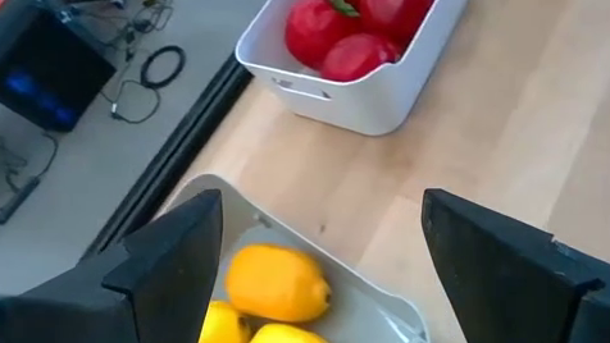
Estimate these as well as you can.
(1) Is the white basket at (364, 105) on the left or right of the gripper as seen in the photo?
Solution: Right.
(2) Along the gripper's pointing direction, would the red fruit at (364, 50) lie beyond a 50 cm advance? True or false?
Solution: False.
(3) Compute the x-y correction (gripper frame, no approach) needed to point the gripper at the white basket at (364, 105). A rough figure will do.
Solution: Right: 5 cm; down: 2 cm.
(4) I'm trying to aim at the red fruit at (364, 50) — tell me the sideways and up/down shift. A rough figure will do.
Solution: Right: 5 cm; up: 1 cm.
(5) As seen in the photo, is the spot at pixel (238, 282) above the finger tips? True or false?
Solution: False.
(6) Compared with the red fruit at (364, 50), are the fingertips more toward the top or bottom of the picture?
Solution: Bottom.
